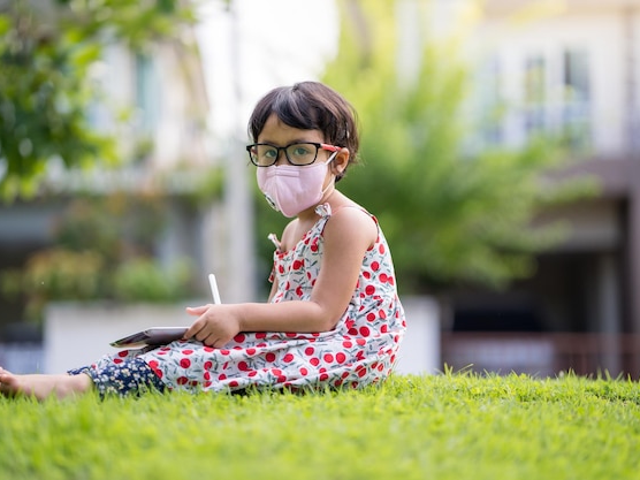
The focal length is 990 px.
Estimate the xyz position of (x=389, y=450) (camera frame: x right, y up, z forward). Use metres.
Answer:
(0.18, -0.56, 2.62)

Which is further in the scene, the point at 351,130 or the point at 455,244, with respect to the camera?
the point at 455,244

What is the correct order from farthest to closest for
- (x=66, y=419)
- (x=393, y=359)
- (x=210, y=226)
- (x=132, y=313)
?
(x=210, y=226), (x=132, y=313), (x=393, y=359), (x=66, y=419)

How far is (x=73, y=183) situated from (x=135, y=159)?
1.28 meters

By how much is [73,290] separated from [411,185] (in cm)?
481

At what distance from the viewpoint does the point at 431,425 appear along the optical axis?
118 inches

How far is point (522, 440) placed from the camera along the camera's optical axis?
2884 millimetres

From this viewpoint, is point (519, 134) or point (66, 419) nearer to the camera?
point (66, 419)

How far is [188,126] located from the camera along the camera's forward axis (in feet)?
80.3

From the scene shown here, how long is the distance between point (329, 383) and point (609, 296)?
17.0 m

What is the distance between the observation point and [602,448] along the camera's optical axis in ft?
9.49

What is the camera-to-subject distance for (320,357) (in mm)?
3752

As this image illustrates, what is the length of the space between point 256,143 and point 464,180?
10132mm

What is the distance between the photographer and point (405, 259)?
46.2 ft

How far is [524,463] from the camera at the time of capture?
105 inches

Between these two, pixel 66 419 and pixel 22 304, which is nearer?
pixel 66 419

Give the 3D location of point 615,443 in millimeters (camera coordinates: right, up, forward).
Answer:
(883, -610, 2978)

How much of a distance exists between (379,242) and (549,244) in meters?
13.7

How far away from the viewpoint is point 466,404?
345cm

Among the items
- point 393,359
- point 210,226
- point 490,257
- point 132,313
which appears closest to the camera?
point 393,359

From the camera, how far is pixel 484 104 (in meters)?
16.0

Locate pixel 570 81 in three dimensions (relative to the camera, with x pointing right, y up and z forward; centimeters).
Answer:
(472, 300, 1877)

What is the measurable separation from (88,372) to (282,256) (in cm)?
102
